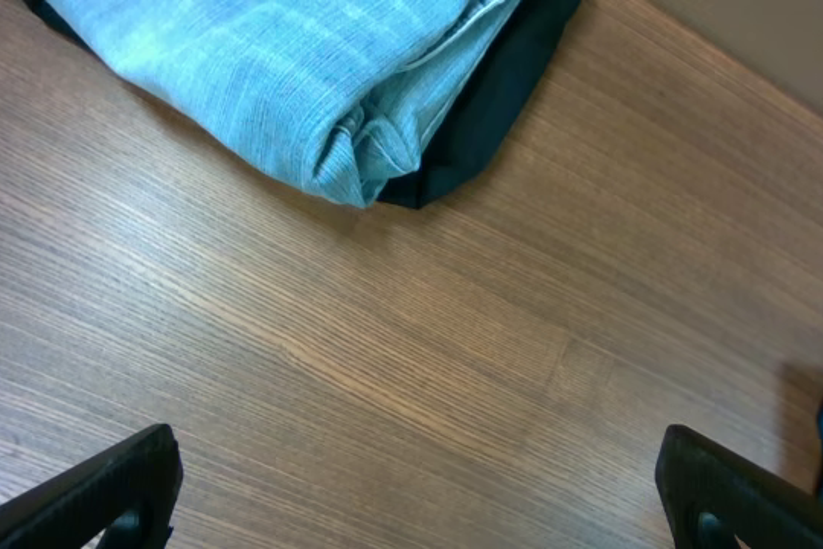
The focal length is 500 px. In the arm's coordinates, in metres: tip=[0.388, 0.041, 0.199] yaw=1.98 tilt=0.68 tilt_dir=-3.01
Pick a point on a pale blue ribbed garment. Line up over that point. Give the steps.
Pale blue ribbed garment: at (319, 83)
Spot straight below the gripper: (345, 396)
Gap right in the image ≈ -0.023 m
Gap up in the image ≈ 0.142 m
Image right, in the arm's axes = (cos(yaw), sin(yaw)) = (cos(1.98), sin(1.98)) = (-0.398, 0.917)
Image up, in the arm's axes = (-sin(yaw), cos(yaw)) = (-0.917, -0.398)
Move = gap right × image right + gap up × image up = -0.023 × (-0.398, 0.917) + 0.142 × (-0.917, -0.398) = (-0.121, -0.078) m
New position = tip + move = (0.388, 0.041) + (-0.121, -0.078) = (0.267, -0.037) m
Distance to move = √((-0.121)² + (-0.078)²) = 0.144 m
Lined up before moving (within 0.02 m)? 0.144 ≥ 0.02, so no
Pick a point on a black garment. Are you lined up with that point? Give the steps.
Black garment: at (494, 93)
Spot straight below the gripper: (345, 396)
Gap right in the image ≈ 0.083 m
Gap up in the image ≈ 0.187 m
Image right, in the arm's axes = (cos(yaw), sin(yaw)) = (cos(1.98), sin(1.98)) = (-0.398, 0.917)
Image up, in the arm's axes = (-sin(yaw), cos(yaw)) = (-0.917, -0.398)
Move = gap right × image right + gap up × image up = 0.083 × (-0.398, 0.917) + 0.187 × (-0.917, -0.398) = (-0.205, 0.002) m
New position = tip + move = (0.388, 0.041) + (-0.205, 0.002) = (0.183, 0.043) m
Distance to move = √((-0.205)² + 0.002²) = 0.205 m
Lined up (within 0.02 m)? 0.205 ≥ 0.02, so no
